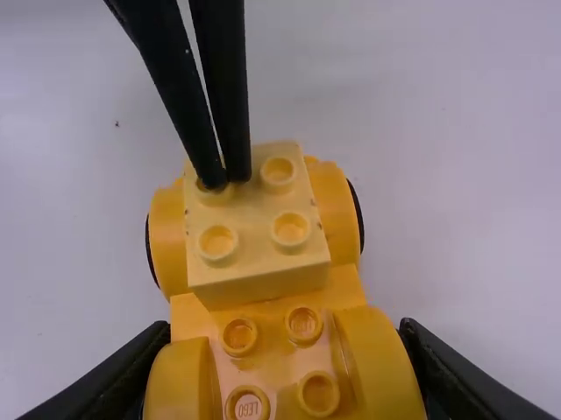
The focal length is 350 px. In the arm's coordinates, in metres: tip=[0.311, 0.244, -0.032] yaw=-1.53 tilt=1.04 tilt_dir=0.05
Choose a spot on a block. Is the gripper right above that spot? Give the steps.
Block: pixel (256, 241)
Going straight down, the gripper lands at: (284, 339)
Offset right in the image ≈ -0.005 m
Offset up in the image ≈ 0.014 m
Image right, in the arm's axes = (cos(yaw), sin(yaw)) = (cos(-1.53), sin(-1.53)) = (0.041, -0.999)
Image up, in the arm's axes = (-sin(yaw), cos(yaw)) = (0.999, 0.041)
Move = offset right * image right + offset up * image up = -0.005 * (0.041, -0.999) + 0.014 * (0.999, 0.041) = (0.014, 0.006) m
Target = tip + move = (0.311, 0.244) + (0.014, 0.006) = (0.325, 0.250) m
Distance to move = sqrt(0.014^2 + 0.006^2) = 0.015 m
Lined up (within 0.02 m)? 0.015 < 0.02, so yes
